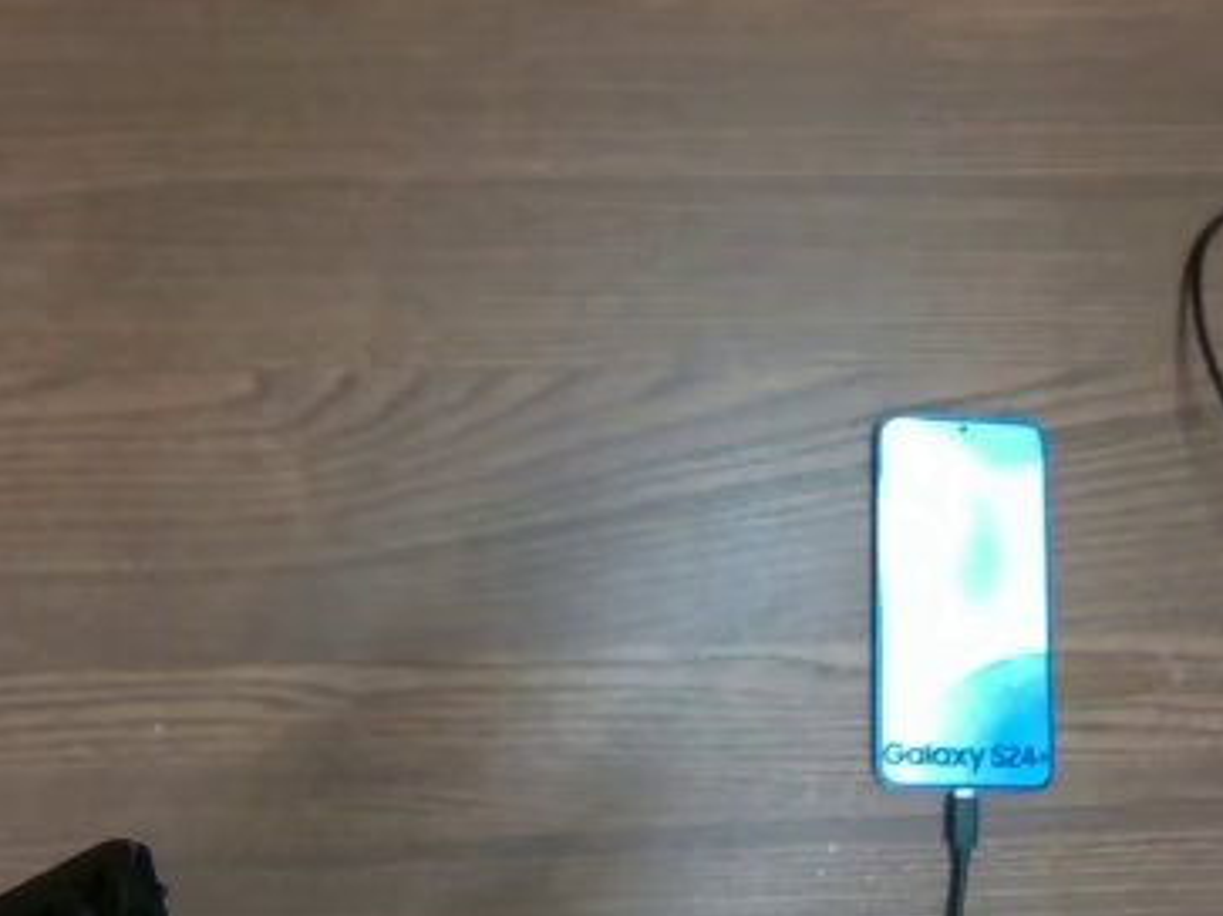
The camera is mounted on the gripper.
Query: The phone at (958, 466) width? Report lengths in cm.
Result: 7.8cm
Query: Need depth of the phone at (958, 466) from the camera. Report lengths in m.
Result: 0.471m
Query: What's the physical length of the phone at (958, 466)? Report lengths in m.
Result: 0.155m
